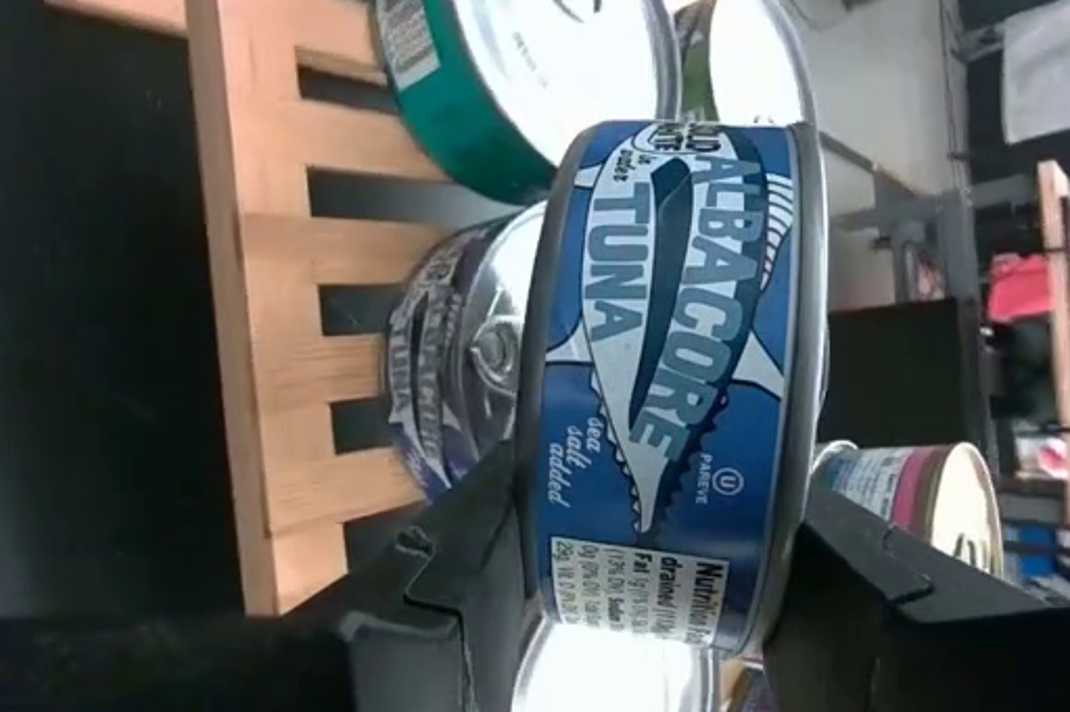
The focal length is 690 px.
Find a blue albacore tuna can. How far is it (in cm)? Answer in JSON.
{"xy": [673, 333], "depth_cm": 7.9}
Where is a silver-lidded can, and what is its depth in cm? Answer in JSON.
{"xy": [456, 322], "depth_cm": 14.3}
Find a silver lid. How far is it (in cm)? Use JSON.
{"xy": [571, 49], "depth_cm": 17.5}
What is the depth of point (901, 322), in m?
2.323
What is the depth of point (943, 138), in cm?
413.8
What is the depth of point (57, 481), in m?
0.253
